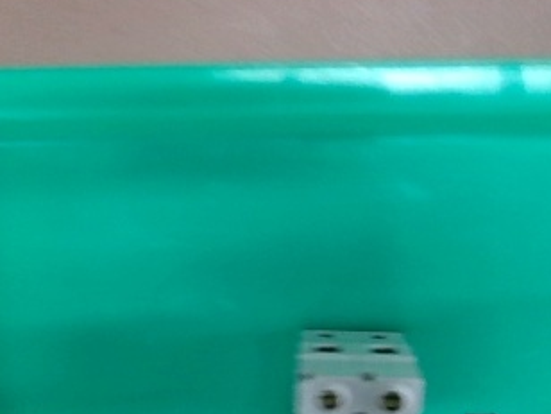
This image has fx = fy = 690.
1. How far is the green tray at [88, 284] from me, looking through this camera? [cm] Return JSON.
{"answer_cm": 24.1}
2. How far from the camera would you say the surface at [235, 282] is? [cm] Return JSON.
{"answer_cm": 23.9}
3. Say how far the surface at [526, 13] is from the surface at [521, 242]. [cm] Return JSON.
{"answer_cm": 7.6}
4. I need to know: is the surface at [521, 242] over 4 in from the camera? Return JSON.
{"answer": true}
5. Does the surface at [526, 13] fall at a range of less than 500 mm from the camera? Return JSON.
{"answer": true}
